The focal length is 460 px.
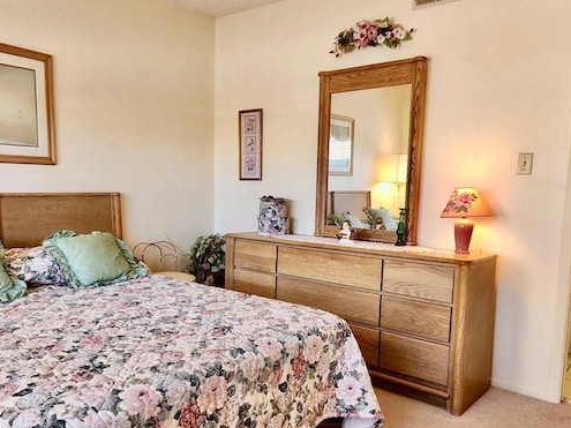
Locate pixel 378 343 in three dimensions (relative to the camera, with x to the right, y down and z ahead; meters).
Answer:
(0.55, 0.77, 2.69)

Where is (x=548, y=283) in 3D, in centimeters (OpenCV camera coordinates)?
(147, 39, 257)

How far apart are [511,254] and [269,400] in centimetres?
176

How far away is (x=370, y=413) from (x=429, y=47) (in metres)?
2.20

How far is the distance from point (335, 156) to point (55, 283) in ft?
6.60

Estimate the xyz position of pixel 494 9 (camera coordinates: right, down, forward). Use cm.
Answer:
(119, -116, 271)

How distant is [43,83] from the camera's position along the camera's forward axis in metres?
2.96

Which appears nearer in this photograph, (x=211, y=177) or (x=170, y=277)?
(x=170, y=277)

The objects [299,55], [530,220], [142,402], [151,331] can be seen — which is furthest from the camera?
[299,55]

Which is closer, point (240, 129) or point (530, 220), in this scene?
point (530, 220)

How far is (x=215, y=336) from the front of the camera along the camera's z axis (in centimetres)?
177

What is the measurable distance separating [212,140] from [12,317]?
2.50 meters

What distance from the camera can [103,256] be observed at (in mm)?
2694

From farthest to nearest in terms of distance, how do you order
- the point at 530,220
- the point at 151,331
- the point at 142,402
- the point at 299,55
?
the point at 299,55 > the point at 530,220 > the point at 151,331 > the point at 142,402

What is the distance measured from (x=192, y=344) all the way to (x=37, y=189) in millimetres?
1908

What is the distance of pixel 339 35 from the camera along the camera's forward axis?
3324mm

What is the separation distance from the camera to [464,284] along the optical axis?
93.3 inches

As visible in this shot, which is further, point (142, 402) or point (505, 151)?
point (505, 151)

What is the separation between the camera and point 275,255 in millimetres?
3160

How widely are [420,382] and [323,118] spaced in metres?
1.93

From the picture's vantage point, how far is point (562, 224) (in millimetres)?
2522

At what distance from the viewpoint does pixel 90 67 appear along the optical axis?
323cm

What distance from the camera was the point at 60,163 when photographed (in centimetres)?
308
